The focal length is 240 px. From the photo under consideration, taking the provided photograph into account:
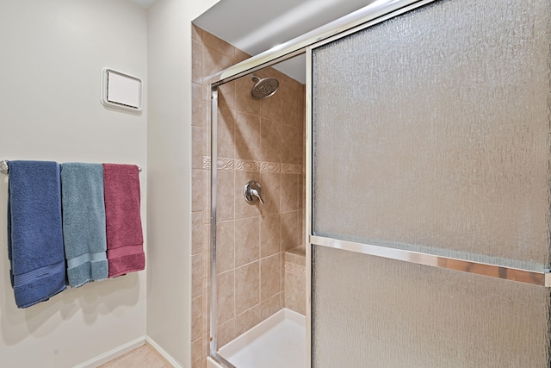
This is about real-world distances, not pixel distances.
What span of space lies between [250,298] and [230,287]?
0.25 meters

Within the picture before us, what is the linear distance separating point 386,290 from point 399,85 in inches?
25.5

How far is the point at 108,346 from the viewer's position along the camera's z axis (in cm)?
149

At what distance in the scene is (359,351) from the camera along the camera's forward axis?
85 centimetres

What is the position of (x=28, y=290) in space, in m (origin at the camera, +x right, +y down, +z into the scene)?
(-1.13, 0.48, 1.11)

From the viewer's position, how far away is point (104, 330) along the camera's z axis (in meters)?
1.48

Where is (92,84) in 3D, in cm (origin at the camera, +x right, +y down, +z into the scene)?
(-106, -58, 141)

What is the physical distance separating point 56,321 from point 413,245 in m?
1.79

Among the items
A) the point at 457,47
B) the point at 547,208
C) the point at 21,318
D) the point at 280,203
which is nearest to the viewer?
the point at 547,208

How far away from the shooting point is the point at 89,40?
4.60 feet

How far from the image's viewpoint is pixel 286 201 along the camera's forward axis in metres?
2.09

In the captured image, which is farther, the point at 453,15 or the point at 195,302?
the point at 195,302

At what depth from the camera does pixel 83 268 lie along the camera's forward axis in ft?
4.25

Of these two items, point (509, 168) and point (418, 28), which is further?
point (418, 28)

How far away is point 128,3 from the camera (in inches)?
61.2

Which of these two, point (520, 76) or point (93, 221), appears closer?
point (520, 76)

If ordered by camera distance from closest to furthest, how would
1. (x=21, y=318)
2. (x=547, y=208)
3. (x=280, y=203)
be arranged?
(x=547, y=208), (x=21, y=318), (x=280, y=203)

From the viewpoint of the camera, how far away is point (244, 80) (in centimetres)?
167

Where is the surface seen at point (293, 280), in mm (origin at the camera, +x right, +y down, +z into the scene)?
(147, 802, 2018)

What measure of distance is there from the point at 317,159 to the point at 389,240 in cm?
38

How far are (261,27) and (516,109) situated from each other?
49.8 inches

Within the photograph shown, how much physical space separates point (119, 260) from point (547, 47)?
1.91 metres

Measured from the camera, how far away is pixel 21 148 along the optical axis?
1.20 m
